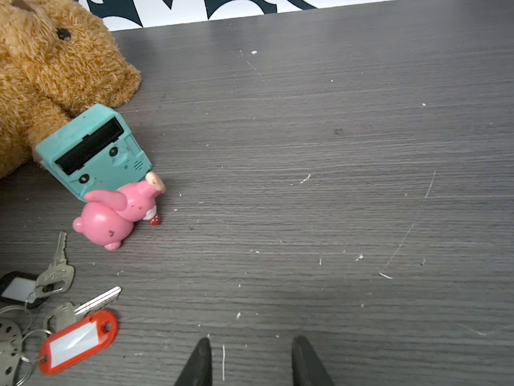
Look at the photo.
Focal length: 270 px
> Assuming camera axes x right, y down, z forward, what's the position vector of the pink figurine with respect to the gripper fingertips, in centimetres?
(-10.1, -4.1, 9.6)
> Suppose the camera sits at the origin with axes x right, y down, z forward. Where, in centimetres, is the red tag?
(-10.5, 8.3, 16.8)
